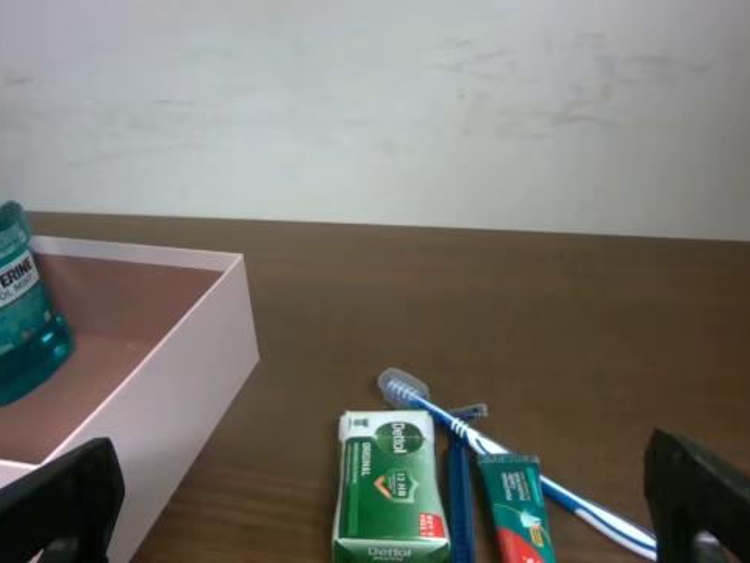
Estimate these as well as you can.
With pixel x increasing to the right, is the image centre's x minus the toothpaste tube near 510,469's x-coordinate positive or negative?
Negative

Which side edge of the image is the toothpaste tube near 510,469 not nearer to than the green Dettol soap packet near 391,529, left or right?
Left

